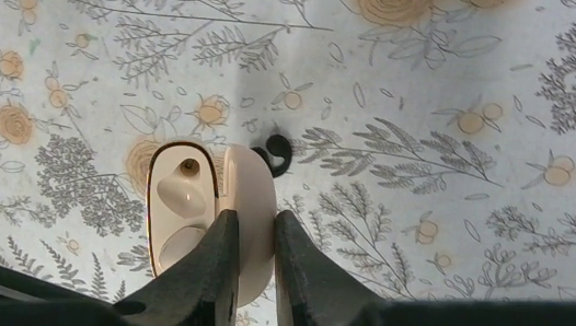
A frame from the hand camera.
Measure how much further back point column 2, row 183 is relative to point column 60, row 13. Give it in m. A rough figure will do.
0.05 metres

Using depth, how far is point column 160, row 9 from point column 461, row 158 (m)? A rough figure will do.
0.18 metres

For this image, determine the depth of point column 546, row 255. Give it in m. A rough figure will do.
0.25 metres

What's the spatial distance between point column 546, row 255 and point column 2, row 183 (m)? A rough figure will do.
0.34 metres

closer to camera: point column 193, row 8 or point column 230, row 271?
point column 230, row 271

